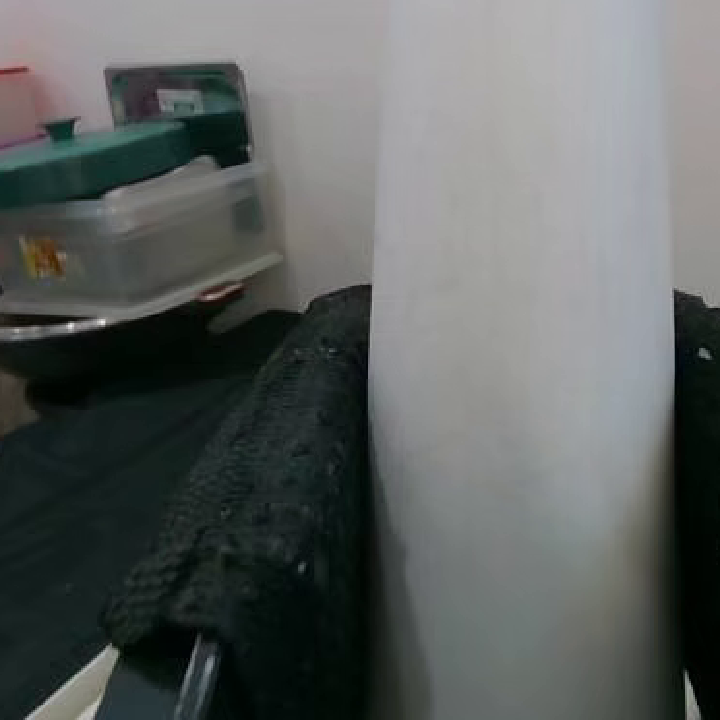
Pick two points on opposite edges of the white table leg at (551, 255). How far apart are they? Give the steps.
Physical span ≈ 2.8 cm
Endpoints: (374, 257), (670, 254)
Apparent span = √((670 - 374)² + (257 - 254)²) = 296 px
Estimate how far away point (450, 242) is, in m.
0.070
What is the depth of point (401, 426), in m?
0.070
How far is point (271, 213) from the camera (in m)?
0.955
